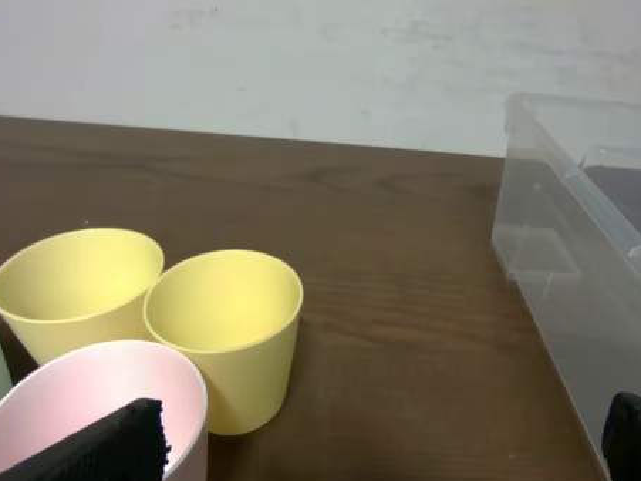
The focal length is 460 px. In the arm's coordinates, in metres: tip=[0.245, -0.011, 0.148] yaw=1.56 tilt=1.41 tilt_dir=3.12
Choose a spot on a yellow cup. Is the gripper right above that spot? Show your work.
Yellow cup: pixel (225, 299)
Going straight down, the gripper lands: below the picture
Error right in the picture ≈ -0.077 m
Error up in the picture ≈ 0.150 m
Picture right, in the arm's axes = (cos(yaw), sin(yaw)) = (cos(1.56), sin(1.56)) = (0.011, 1.000)
Picture up, in the arm's axes = (-sin(yaw), cos(yaw)) = (-1.000, 0.011)
Move = error right × picture right + error up × picture up = -0.077 × (0.011, 1.000) + 0.150 × (-1.000, 0.011) = (-0.151, -0.075) m
Goal = tip + move = (0.245, -0.011) + (-0.151, -0.075) = (0.094, -0.086) m
Distance to move = √((-0.151)² + (-0.075)²) = 0.169 m
Lined up (within 0.02 m)? 0.169 ≥ 0.02, so no
